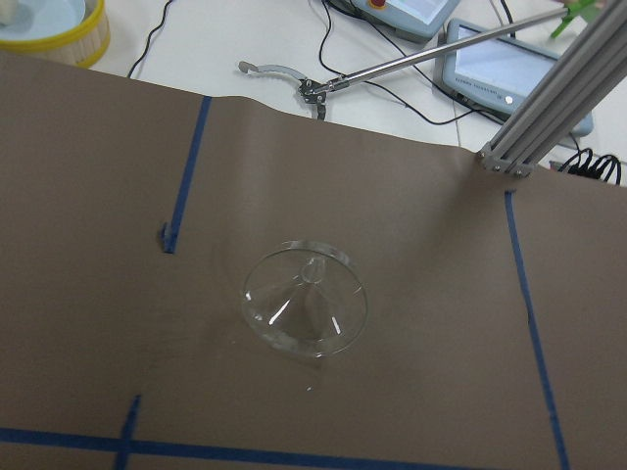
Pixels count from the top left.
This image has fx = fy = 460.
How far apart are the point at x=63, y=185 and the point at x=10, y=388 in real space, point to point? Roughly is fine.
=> 20 cm.
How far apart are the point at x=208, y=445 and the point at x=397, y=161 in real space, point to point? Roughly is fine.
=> 39 cm.
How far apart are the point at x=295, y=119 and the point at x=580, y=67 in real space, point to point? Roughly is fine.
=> 31 cm.
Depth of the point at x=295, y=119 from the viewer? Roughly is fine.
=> 57 cm.
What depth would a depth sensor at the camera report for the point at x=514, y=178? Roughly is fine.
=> 61 cm.
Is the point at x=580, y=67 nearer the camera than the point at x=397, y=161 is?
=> Yes.
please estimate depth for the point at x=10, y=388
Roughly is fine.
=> 36 cm.
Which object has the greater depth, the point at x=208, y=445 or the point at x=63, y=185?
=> The point at x=63, y=185.
